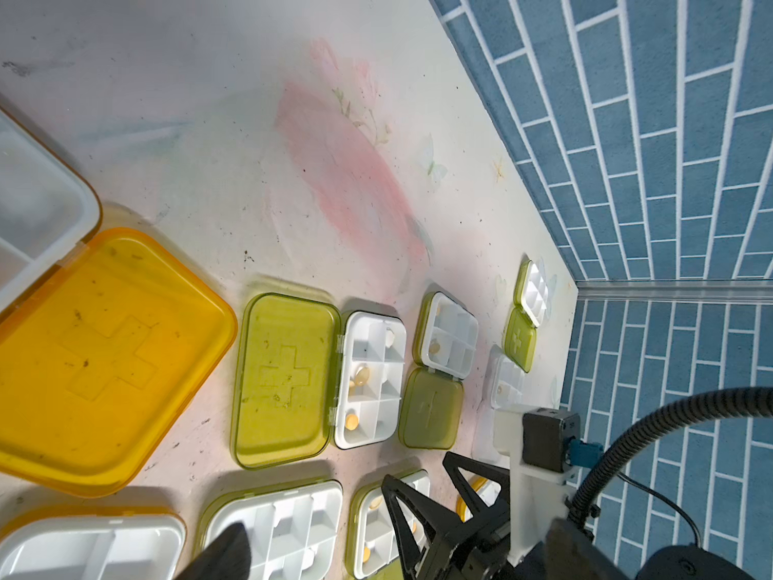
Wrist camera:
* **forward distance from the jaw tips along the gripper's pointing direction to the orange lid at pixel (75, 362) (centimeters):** 6.3
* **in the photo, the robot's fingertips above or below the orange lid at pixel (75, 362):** below
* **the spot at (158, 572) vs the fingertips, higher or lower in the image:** lower
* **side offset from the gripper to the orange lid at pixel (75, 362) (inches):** left by 5.4
